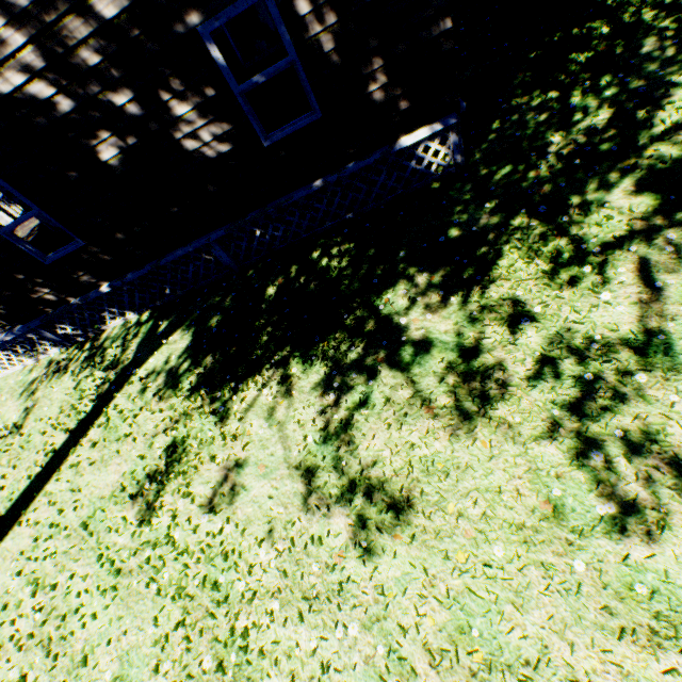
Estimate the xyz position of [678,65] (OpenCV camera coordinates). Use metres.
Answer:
(5.61, -4.58, 5.67)

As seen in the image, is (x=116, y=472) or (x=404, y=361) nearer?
(x=404, y=361)

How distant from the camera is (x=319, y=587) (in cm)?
370

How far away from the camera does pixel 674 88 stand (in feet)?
17.9

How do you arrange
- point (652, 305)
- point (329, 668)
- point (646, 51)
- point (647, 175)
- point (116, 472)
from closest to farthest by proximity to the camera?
point (329, 668) → point (652, 305) → point (647, 175) → point (116, 472) → point (646, 51)

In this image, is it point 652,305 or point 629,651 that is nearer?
point 629,651

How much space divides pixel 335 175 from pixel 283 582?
20.0 feet

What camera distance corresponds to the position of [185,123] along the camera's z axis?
518cm

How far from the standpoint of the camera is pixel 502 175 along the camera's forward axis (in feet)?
19.4

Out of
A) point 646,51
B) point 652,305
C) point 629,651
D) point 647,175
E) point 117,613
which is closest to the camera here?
point 629,651

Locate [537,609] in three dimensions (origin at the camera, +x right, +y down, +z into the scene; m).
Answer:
(1.70, 2.32, 2.96)

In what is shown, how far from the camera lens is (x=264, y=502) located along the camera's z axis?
4.46 meters

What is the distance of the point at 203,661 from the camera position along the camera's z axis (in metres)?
3.76

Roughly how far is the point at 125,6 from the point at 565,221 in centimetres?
633

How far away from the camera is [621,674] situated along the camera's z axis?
2604 mm

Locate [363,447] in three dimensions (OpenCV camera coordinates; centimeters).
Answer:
(29, 135, 433)

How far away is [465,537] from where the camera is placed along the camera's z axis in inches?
132

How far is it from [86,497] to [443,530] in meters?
5.73

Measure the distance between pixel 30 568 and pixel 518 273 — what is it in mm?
8671

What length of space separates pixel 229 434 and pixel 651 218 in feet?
21.5

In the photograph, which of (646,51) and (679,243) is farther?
(646,51)

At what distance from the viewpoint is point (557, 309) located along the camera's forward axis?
4.29 meters

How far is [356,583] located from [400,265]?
4.46 m
